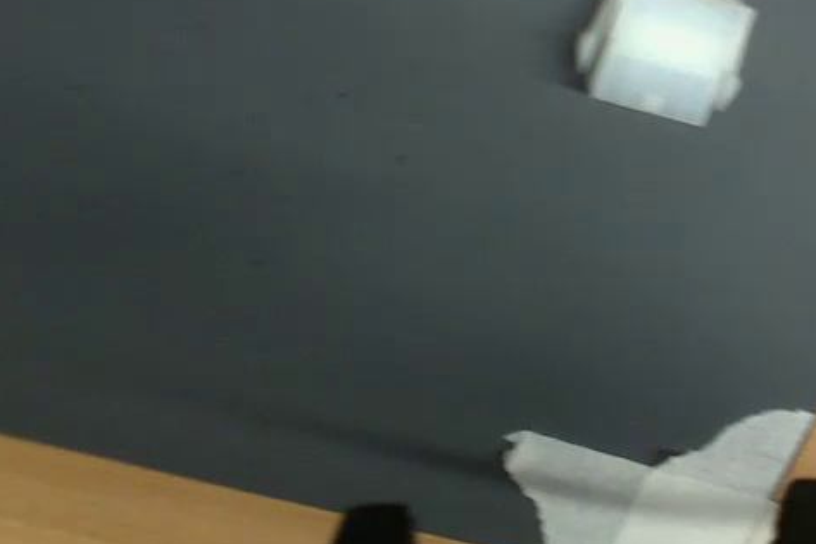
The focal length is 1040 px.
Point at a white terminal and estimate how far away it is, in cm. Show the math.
Position in the image: (663, 42)
Opposite edges: (591, 25), (739, 68)
Size in the image = sqrt((739 - 591)^2 + (68 - 25)^2) = 154 px
True size ≈ 2.9 cm
Depth = focal length * true size / size in the image = 1040 * 2.9 / 154 = 19.6 cm
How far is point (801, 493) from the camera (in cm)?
10.4
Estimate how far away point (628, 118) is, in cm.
21.1
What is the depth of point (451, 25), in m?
0.201
